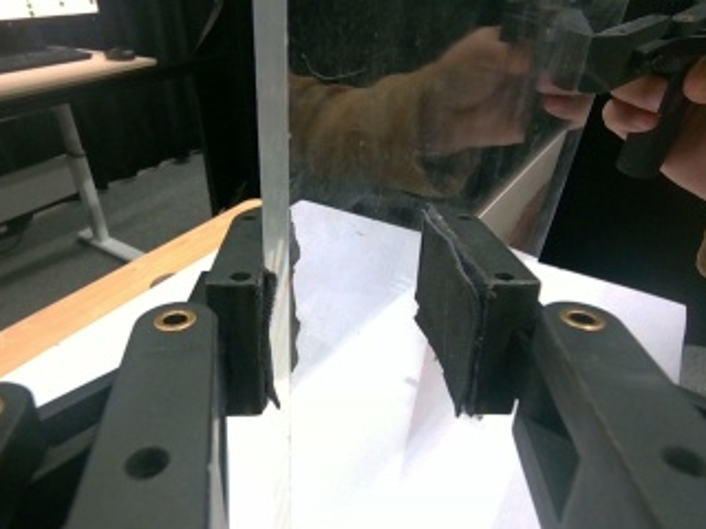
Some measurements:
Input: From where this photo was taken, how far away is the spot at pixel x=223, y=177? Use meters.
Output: 1.63
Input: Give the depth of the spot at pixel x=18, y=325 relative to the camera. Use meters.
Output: 0.50
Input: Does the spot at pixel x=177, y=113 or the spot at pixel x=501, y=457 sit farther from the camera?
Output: spot at pixel x=177, y=113
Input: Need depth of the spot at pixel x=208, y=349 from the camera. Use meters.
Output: 0.07
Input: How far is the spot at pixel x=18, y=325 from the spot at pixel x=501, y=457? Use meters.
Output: 0.51
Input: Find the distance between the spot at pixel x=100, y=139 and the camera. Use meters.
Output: 2.28
